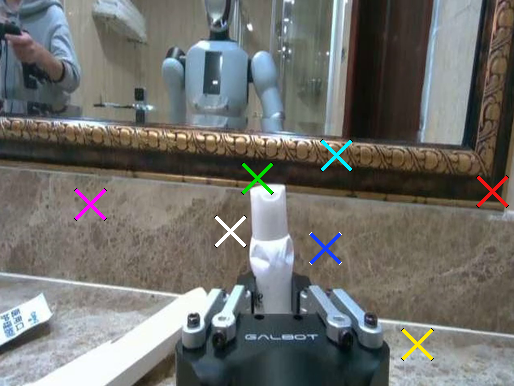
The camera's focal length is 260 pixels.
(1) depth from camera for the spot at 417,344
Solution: about 311 millimetres
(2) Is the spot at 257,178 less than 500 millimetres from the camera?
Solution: yep
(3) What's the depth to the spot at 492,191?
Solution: about 328 millimetres
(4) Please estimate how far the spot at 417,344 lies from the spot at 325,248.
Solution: about 134 millimetres
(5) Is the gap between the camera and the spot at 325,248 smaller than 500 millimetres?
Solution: yep
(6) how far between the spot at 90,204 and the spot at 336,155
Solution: about 341 millimetres
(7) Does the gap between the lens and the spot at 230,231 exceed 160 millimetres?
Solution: yep
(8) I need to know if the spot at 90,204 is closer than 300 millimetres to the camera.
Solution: nope
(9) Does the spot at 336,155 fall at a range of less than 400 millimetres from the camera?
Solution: yep
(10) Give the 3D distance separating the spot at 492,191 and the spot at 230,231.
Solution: about 336 millimetres
